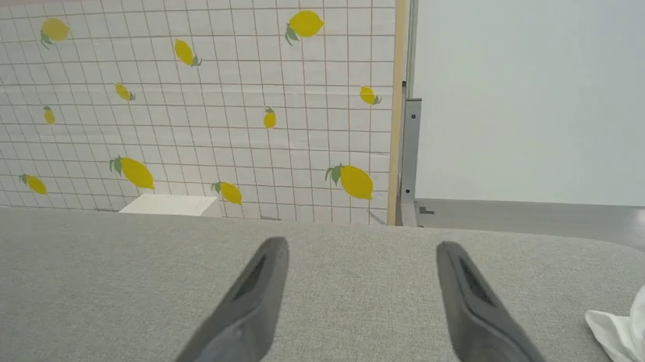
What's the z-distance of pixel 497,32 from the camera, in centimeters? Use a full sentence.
Looking through the camera, pixel 497,32 is about 91.6 centimeters away.
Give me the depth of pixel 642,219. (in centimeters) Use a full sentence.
In camera coordinates, pixel 642,219 has a depth of 107.8 centimeters.
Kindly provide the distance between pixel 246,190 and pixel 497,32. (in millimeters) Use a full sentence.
Measured point to point, pixel 246,190 and pixel 497,32 are 731 millimeters apart.
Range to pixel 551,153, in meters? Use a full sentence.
In this image, the depth of pixel 551,153 is roughly 1.004 meters.
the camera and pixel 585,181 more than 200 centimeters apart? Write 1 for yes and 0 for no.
0
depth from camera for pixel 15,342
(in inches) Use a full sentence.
Pixel 15,342 is at a depth of 11.3 inches.
